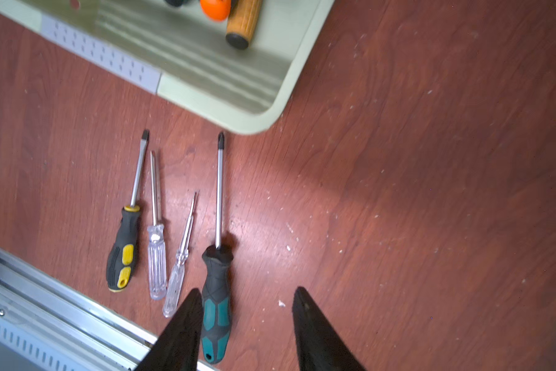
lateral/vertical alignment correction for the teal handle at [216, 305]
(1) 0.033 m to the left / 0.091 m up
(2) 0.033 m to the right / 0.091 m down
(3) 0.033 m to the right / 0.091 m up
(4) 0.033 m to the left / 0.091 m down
4
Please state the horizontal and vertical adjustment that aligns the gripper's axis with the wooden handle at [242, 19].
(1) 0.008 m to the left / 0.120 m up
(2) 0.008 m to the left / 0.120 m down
1
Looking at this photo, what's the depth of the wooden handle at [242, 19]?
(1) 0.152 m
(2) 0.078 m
1
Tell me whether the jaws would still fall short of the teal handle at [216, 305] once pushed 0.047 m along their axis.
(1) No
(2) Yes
2
